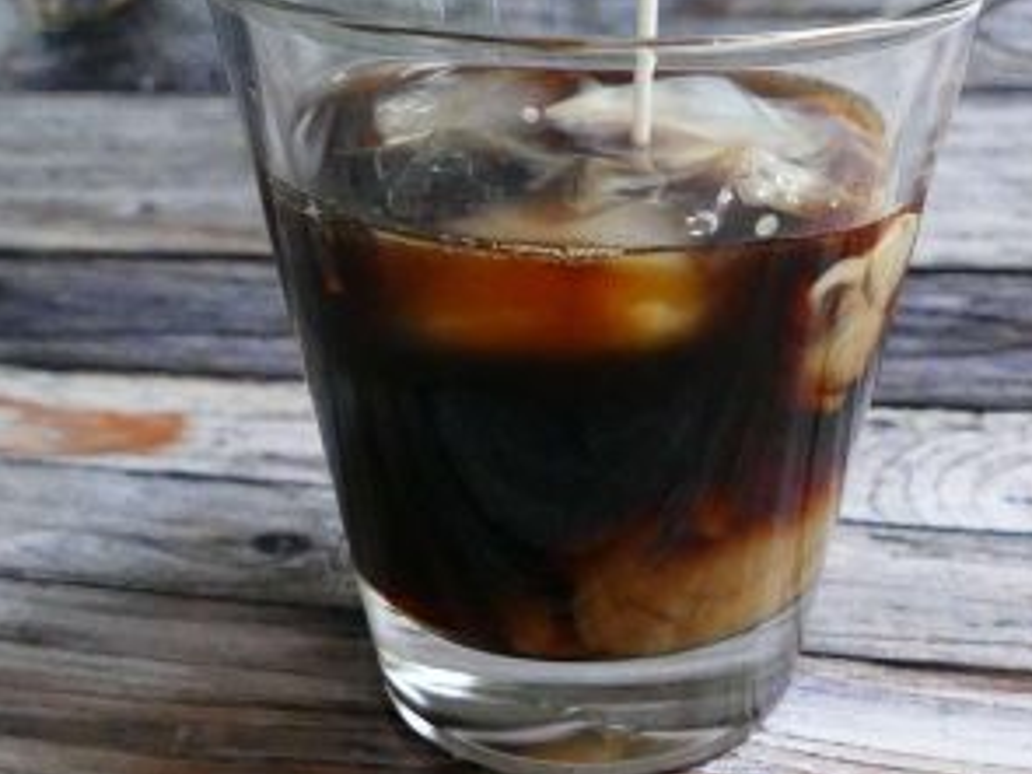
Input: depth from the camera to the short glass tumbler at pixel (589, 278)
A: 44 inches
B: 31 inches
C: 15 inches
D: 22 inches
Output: C
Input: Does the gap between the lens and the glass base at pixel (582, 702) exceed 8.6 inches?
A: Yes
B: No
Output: A
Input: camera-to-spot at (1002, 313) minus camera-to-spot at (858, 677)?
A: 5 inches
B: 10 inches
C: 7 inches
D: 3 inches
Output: A
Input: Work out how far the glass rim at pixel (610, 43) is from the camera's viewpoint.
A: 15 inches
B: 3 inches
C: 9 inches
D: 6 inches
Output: A
